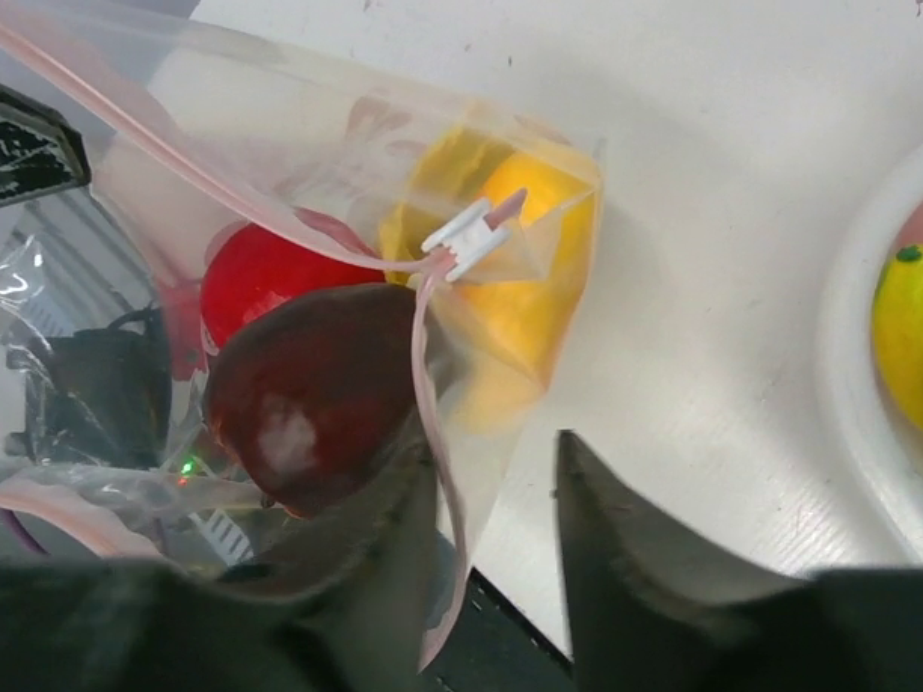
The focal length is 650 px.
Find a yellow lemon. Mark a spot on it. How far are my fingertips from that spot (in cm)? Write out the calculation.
Where the fingertips would meet: at (488, 439), depth ≈ 14.9 cm
Yellow lemon: at (916, 320), depth ≈ 23.9 cm
Forward = object depth − fingertip depth = 23.9 − 14.9 = 9.0 cm
Right of the fingertips ≈ 15.9 cm
Down from the fingertips ≈ -3.3 cm
Straight-line distance = √(forward² + right² + down²) = √(9.0² + 15.9² + (-3.3)²) = 18.6 cm
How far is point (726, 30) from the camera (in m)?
0.388
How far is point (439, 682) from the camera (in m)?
0.415
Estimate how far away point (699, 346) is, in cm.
37.5
